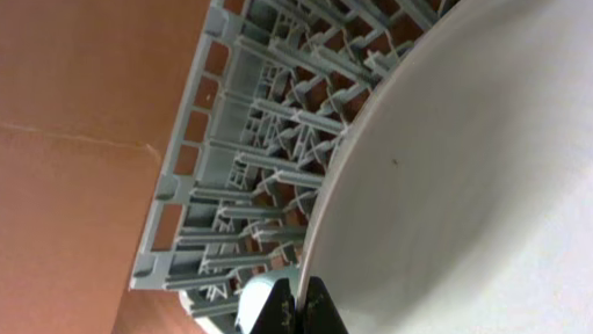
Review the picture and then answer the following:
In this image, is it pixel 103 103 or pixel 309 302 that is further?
pixel 103 103

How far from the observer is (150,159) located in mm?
590

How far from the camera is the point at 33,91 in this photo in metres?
0.46

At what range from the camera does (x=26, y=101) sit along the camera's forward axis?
45.9 centimetres

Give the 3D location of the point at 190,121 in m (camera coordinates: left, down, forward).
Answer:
(0.120, -0.052, 0.432)

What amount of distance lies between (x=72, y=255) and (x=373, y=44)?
0.52 metres

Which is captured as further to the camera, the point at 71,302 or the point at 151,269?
the point at 71,302

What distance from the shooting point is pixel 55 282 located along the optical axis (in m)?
0.56

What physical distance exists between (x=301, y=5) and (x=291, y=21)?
0.80 inches

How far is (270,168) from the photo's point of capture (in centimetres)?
41.7

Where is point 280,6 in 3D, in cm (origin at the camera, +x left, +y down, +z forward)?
(1.7, -17.3, 40.4)

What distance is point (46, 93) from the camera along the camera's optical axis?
0.47m

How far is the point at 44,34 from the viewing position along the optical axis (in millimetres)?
446

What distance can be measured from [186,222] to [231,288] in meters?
0.10

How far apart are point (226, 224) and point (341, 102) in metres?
0.21

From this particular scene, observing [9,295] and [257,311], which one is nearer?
[257,311]

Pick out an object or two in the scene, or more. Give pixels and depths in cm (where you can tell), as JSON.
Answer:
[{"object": "blue cup", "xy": [260, 295]}, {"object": "pale plate", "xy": [512, 164]}, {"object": "dishwasher rack", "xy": [268, 106], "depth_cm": 43.3}]

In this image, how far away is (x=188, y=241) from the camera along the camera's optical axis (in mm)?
463
